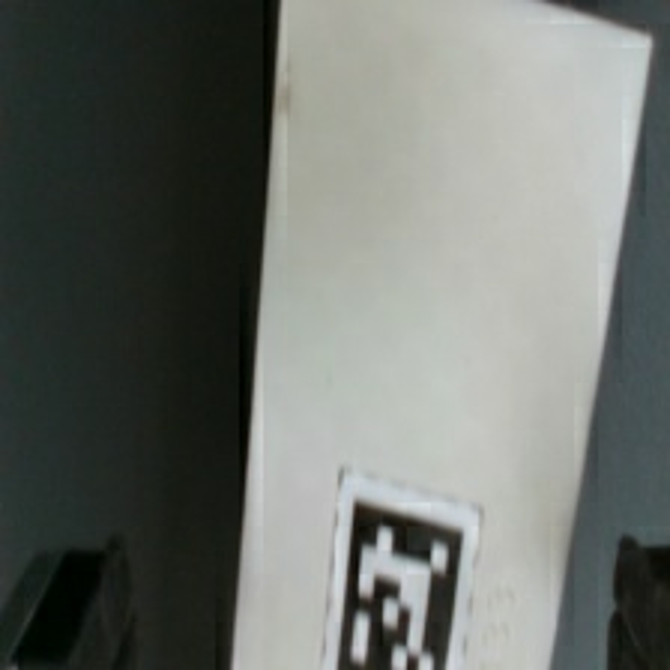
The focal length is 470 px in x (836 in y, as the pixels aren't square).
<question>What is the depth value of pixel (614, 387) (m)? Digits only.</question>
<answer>0.114</answer>
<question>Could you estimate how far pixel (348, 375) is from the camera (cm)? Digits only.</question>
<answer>8.4</answer>
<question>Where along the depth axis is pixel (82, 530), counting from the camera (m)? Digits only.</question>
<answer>0.119</answer>
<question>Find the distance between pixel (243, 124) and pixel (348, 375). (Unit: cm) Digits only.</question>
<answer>4.5</answer>
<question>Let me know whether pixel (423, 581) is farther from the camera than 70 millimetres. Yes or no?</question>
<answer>yes</answer>
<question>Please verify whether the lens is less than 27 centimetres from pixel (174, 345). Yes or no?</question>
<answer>yes</answer>
